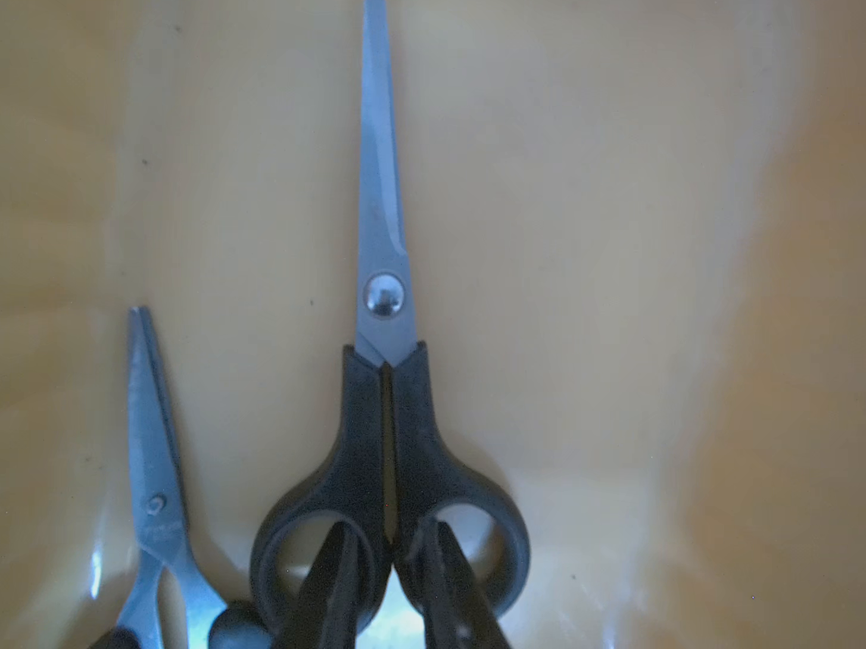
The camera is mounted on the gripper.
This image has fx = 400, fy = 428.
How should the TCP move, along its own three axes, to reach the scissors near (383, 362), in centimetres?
0 cm to the left, 3 cm up, 1 cm forward
